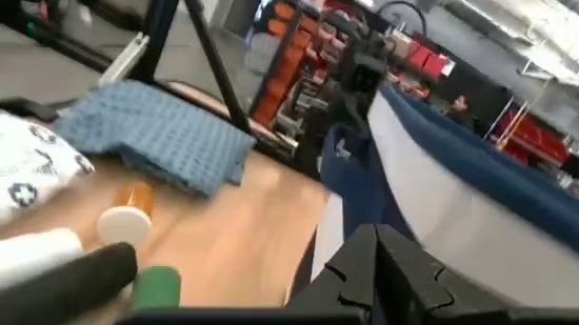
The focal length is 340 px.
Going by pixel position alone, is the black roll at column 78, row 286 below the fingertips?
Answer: yes
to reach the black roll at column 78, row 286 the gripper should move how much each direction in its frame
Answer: left: 20.2 centimeters, down: 10.5 centimeters, forward: 10.8 centimeters
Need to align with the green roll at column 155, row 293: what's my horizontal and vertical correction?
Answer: left: 15.5 centimeters, down: 12.2 centimeters
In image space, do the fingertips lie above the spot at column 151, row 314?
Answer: yes
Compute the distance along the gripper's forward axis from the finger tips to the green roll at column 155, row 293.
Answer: 12.1 centimeters
